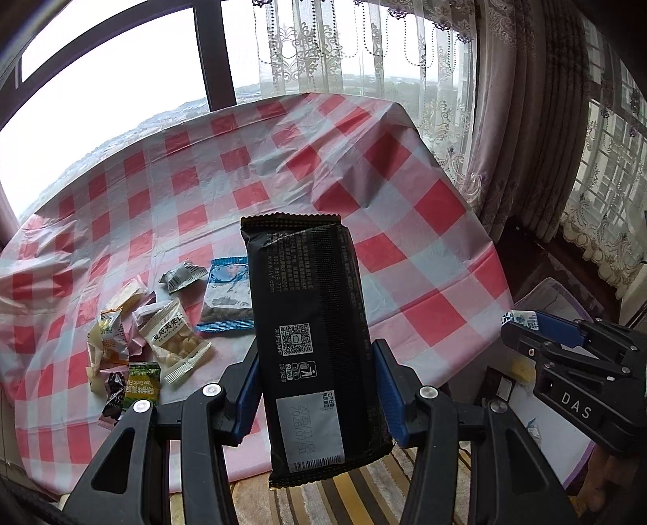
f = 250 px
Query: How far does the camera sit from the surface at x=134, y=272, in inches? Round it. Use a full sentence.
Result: The scene depth at the surface at x=134, y=272 is 13 inches.
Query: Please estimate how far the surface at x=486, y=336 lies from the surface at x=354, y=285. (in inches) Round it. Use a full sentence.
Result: The direct distance between the surface at x=486, y=336 and the surface at x=354, y=285 works out to 8 inches.
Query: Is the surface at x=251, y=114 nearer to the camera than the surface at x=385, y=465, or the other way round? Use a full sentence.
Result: Looking at the surface at x=385, y=465 and the surface at x=251, y=114, what sits nearer the lens is the surface at x=385, y=465.
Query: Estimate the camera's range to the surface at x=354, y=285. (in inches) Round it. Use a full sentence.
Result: Along the camera's viewing axis, the surface at x=354, y=285 is 5 inches out.
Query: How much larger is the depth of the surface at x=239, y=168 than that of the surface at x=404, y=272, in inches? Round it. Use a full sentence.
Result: Measured from the camera, the surface at x=239, y=168 sits behind the surface at x=404, y=272 by 6 inches.
